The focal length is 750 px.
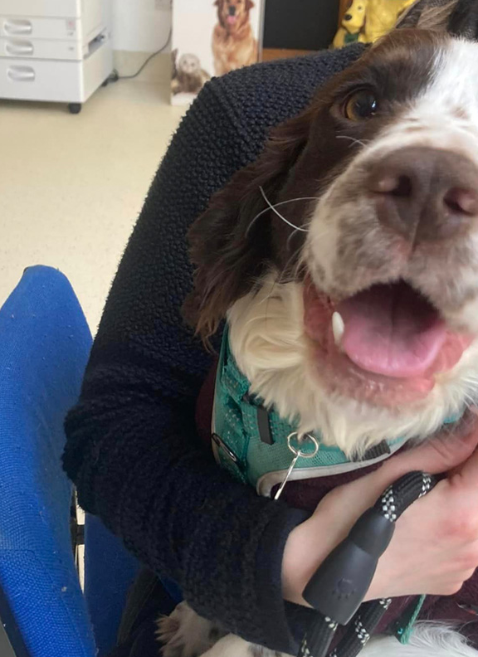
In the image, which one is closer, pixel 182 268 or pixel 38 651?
pixel 38 651

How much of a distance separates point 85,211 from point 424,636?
281cm

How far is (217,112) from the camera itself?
1.07 metres

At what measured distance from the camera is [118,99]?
200 inches

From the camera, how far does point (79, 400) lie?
101cm

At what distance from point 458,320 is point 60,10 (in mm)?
4434

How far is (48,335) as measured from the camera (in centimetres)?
104

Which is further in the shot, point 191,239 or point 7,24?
point 7,24

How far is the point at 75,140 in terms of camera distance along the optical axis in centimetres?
427

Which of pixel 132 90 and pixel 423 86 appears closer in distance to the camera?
pixel 423 86

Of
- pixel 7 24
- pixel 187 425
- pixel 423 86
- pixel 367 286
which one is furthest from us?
pixel 7 24

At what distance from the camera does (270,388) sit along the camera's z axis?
2.96ft

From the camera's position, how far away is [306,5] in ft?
17.2

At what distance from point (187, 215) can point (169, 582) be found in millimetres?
529

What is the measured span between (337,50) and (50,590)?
3.00 feet

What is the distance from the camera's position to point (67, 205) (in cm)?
350

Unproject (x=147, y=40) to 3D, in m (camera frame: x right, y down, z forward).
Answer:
(-0.66, -2.05, 5.45)

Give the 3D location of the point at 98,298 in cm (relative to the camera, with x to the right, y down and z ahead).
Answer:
(-52, -11, 277)

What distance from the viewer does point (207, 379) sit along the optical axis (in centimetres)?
107

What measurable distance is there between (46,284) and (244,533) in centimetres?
48

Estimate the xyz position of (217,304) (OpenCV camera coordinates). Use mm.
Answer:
(-27, -29, 920)

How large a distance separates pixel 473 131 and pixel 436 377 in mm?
244

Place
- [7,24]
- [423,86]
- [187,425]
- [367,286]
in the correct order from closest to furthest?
[367,286]
[423,86]
[187,425]
[7,24]
